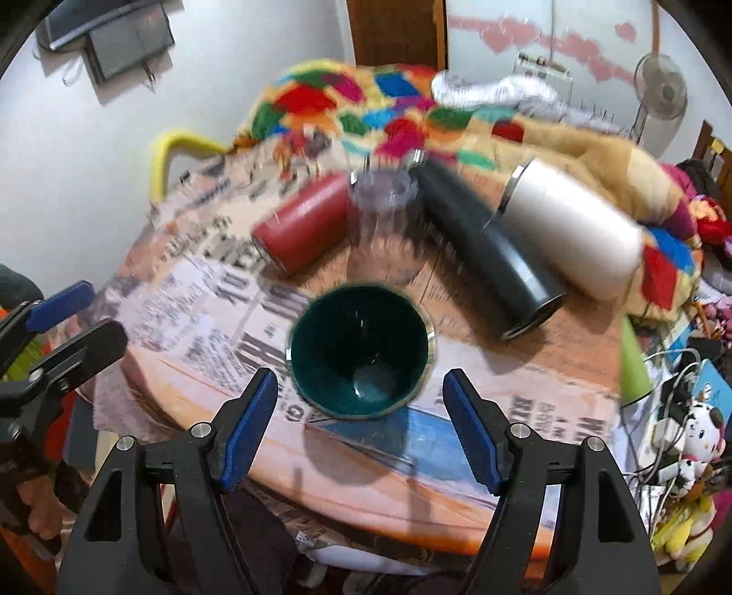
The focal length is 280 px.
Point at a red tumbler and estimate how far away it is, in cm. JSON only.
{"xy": [302, 229], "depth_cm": 24.2}
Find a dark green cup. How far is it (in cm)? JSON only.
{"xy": [362, 352], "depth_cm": 20.3}
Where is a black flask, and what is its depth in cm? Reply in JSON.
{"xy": [490, 247], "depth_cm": 19.0}
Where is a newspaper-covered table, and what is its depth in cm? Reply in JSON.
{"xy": [192, 311], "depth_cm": 28.2}
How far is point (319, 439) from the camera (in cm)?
19.5
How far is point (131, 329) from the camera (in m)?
0.29
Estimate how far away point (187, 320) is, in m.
0.28
